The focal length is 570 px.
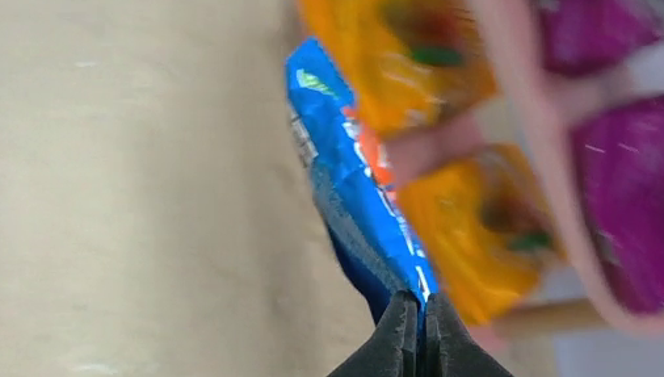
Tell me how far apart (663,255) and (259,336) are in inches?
10.74

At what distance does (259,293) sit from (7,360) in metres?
0.152

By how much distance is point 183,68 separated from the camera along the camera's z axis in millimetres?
434

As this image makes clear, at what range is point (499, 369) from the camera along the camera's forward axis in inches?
3.43

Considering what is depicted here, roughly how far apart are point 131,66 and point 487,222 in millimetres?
285

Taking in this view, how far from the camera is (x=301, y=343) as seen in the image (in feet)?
1.380

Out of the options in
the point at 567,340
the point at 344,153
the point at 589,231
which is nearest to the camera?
the point at 344,153

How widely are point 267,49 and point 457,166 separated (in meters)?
0.179

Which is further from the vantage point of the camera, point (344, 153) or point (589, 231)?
point (589, 231)

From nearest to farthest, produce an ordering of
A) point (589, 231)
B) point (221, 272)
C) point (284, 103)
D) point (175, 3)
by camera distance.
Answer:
point (589, 231), point (221, 272), point (175, 3), point (284, 103)

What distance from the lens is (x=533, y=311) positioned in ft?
1.574

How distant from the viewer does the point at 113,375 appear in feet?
1.129

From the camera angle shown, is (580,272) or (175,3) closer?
(580,272)

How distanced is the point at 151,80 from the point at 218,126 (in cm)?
5.2

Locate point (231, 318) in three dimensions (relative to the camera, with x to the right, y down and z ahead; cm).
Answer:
(-6.7, 8.9, 39.6)

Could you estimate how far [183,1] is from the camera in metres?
0.451

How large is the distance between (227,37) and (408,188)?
180mm

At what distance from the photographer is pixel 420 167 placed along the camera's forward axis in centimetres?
50.7

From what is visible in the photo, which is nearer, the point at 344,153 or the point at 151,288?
the point at 344,153

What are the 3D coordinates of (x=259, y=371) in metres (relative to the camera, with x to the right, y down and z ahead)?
(-0.049, 0.126, 0.396)

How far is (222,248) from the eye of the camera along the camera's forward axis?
1.341 ft

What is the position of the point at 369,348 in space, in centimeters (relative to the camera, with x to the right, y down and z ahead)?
(0.7, 2.9, 10.0)

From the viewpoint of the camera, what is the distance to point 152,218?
0.387 meters
